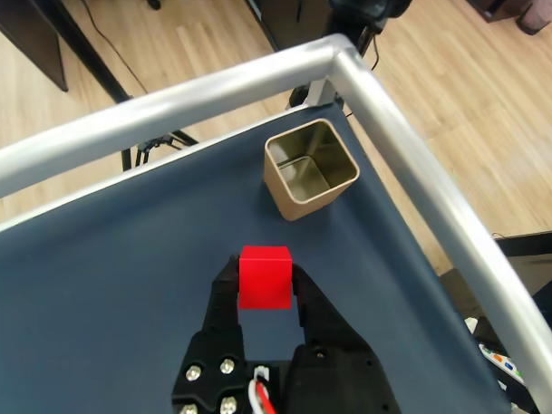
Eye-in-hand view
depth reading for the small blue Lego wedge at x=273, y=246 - Not in the image.
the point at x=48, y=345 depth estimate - 0.226 metres.
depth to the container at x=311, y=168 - 0.304 metres.
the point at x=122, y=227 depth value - 0.263 metres.
